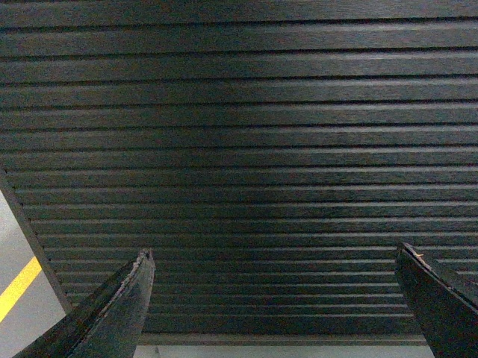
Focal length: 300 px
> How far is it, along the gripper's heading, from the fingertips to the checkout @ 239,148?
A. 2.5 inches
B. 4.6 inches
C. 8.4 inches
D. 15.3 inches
C.
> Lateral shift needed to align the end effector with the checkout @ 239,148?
0.6 inches to the left
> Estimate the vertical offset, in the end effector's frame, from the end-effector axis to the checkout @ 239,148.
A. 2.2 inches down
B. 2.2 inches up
A.
